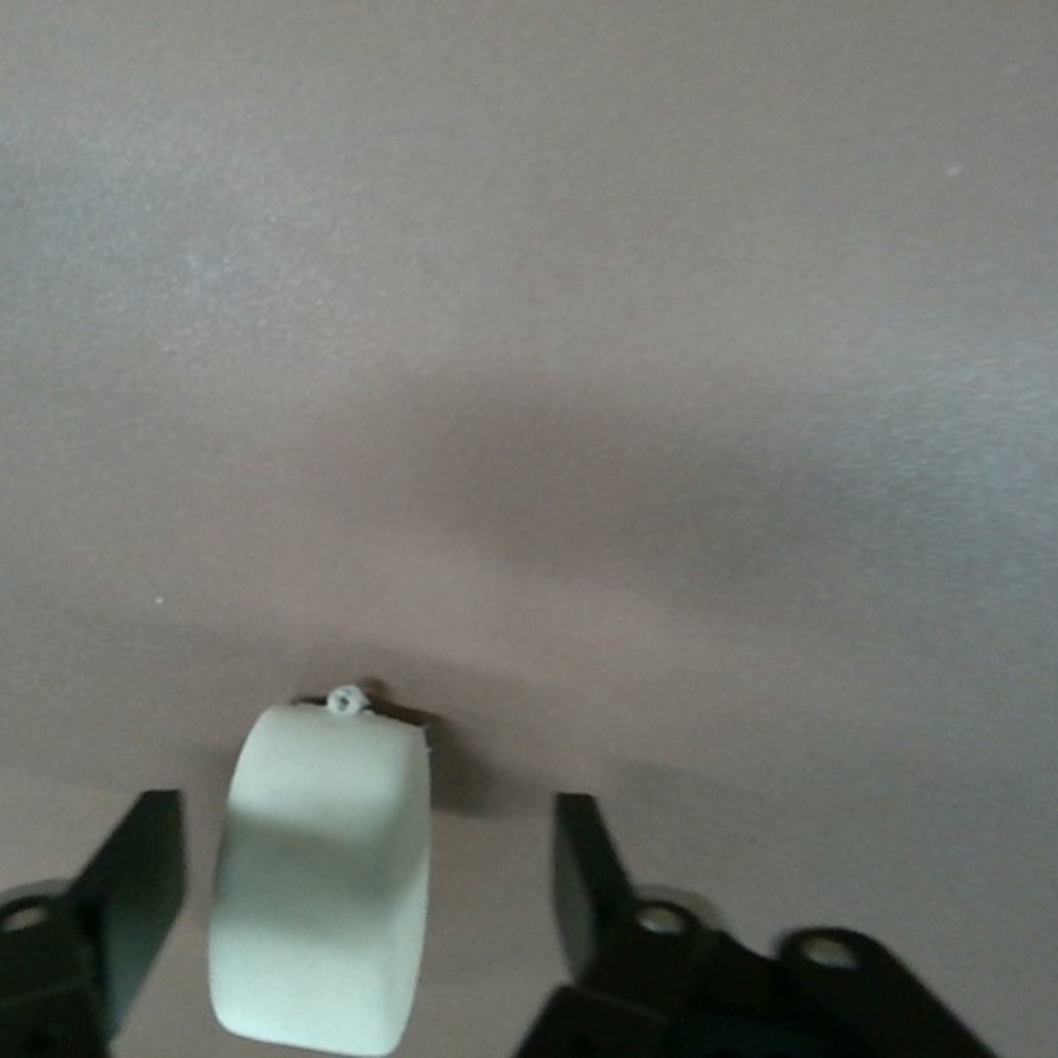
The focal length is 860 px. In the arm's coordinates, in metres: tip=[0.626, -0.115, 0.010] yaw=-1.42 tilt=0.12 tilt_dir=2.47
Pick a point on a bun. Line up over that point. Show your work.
Bun: pixel (322, 871)
Spot straight below the gripper: (365, 861)
Offset right in the picture ≈ -0.002 m
Offset up in the picture ≈ 0.013 m
Picture right, in the arm's axes = (cos(yaw), sin(yaw)) = (cos(-1.42), sin(-1.42)) = (0.150, -0.989)
Picture up, in the arm's axes = (-sin(yaw), cos(yaw)) = (0.989, 0.150)
Move = offset right * picture right + offset up * picture up = -0.002 * (0.150, -0.989) + 0.013 * (0.989, 0.150) = (0.013, 0.004) m
New position = tip + move = (0.626, -0.115) + (0.013, 0.004) = (0.639, -0.111) m
Length of the move = sqrt(0.013^2 + 0.004^2) = 0.014 m
Lined up already (within 0.02 m)? 0.014 < 0.02, so yes
